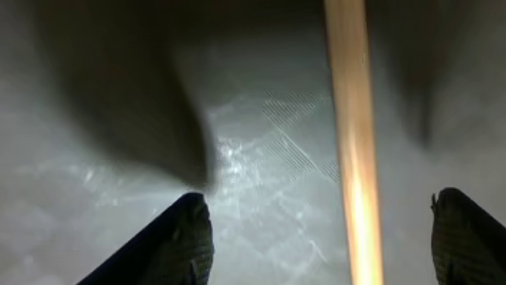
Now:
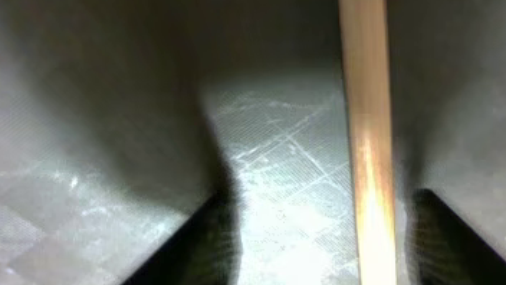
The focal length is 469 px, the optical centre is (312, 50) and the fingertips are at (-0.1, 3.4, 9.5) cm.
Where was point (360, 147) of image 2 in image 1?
[346, 141]
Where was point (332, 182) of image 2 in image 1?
[322, 173]
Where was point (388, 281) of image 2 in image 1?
[375, 264]
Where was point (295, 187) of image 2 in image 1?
[288, 179]
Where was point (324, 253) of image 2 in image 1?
[316, 241]
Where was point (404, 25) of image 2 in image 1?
[382, 31]
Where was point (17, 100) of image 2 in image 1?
[40, 102]
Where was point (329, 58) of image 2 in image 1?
[317, 62]
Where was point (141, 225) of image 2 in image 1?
[149, 215]
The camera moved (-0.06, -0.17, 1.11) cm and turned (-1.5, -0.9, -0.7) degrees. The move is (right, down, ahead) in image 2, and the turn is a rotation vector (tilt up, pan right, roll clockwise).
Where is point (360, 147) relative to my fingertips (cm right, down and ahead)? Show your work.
In image 1: (346, 141)
Lens distortion: small
With the camera's turn undone = (346, 141) rotated by (1.5, 0.9, 0.7) degrees = (352, 129)
Shift in y = 129 - 147 = -18 px
Pixels from centre = 129 - 50 = 79 px
Depth = (focal length * move down - pixels from centre * move ahead) / shift = (469 * (-0.17) - 79 * 1.11) / (-18) = (-79.73 - 87.69) / (-18) = -167.42 / (-18) = 9.3 cm
Right of the camera = (x - centre x) * depth / focal length = (360 - 312) * 9.3 / 469 = 1.0 cm
Down from the camera = (y - centre y) * depth / focal length = (147 - 50) * 9.3 / 469 = 1.9 cm
Offset = (right, down, depth) - fingertips = (1.0, 1.9, 9.3) - (-0.1, 3.4, 9.5) = (1.1, -1.5, -0.2) cm
Between the fingers? maybe
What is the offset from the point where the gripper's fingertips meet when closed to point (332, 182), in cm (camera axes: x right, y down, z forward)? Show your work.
In image 1: (322, 173)
Lens distortion: small
With the camera's turn undone = (322, 173) rotated by (1.5, 0.9, 0.7) degrees = (328, 160)
Shift in y = 160 - 182 = -22 px
Pixels from centre = 160 - 50 = 110 px
Depth = (focal length * move down - pixels from centre * move ahead) / shift = (469 * (-0.17) - 110 * 1.11) / (-22) = (-79.73 - 122.1) / (-22) = -201.83 / (-22) = 9.2 cm
Right of the camera = (x - centre x) * depth / focal length = (332 - 312) * 9.2 / 469 = 0.4 cm
Down from the camera = (y - centre y) * depth / focal length = (182 - 50) * 9.2 / 469 = 2.6 cm
Offset = (right, down, depth) - fingertips = (0.4, 2.6, 9.2) - (-0.1, 3.4, 9.5) = (0.5, -0.8, -0.3) cm
Between the fingers? yes
